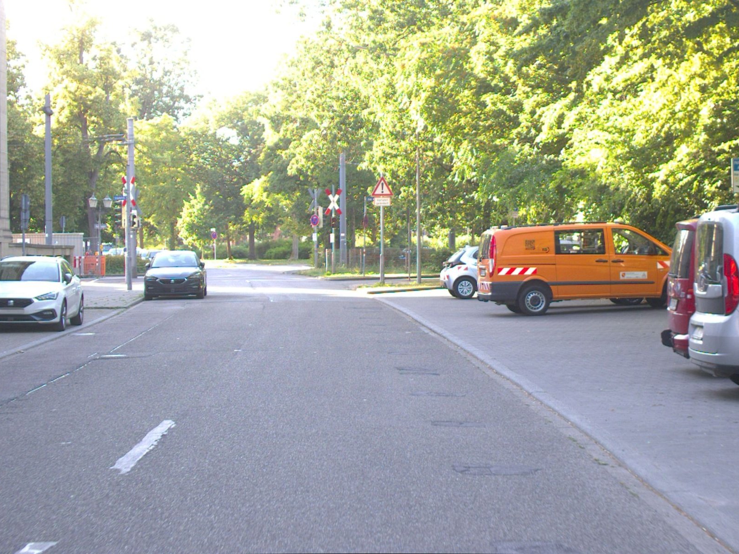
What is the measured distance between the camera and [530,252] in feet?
112

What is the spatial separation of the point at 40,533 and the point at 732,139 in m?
29.0

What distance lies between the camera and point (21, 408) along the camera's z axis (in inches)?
618

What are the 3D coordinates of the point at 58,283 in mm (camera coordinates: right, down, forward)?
(-5961, 127, 30303)

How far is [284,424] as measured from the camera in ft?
44.2

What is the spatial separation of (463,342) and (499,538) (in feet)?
58.5

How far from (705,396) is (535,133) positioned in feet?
96.9

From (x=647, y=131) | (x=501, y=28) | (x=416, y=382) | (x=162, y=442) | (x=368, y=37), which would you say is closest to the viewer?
(x=162, y=442)

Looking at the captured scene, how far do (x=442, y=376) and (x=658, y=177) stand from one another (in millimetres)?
20319

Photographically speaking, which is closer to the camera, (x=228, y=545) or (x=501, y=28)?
(x=228, y=545)

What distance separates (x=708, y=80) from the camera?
29.6 meters

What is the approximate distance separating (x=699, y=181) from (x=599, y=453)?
25170 mm

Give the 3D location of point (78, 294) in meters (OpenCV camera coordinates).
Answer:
(-5.62, 0.33, 30.55)

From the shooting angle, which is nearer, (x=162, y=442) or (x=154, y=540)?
(x=154, y=540)

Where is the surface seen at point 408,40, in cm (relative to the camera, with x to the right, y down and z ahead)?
(140, -836, 5622)

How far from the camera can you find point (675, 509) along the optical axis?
943cm

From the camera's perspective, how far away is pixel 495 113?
46763mm

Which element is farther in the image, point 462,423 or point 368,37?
point 368,37

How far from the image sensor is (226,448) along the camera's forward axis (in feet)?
39.3

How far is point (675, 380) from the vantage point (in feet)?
57.7

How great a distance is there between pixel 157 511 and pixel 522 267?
25.4m

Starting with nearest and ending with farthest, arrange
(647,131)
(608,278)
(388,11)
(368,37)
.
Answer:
(608,278)
(647,131)
(388,11)
(368,37)

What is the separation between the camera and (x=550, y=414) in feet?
48.2
